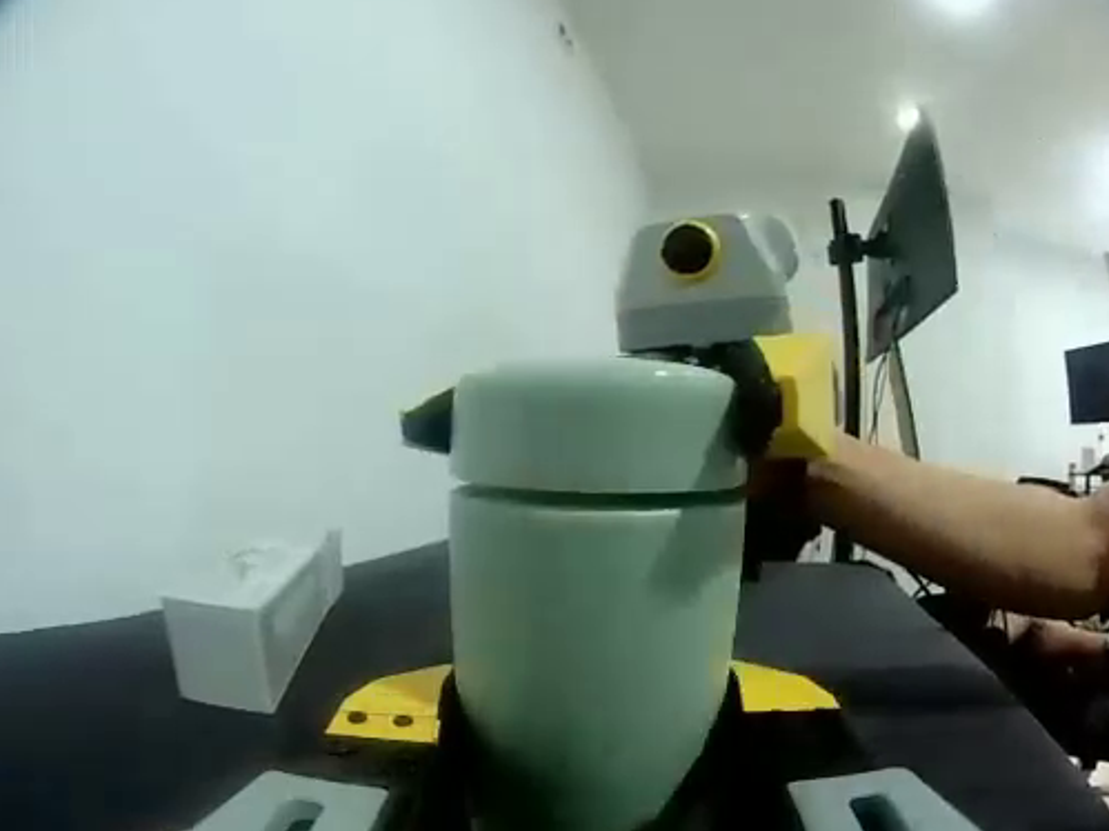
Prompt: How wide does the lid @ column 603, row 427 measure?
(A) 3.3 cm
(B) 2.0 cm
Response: B

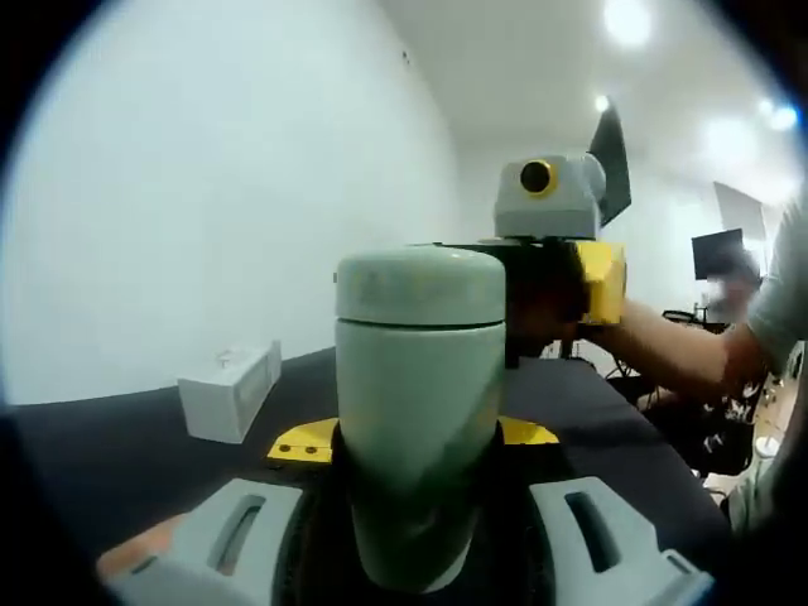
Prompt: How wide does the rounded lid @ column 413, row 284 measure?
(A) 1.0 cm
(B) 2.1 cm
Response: B

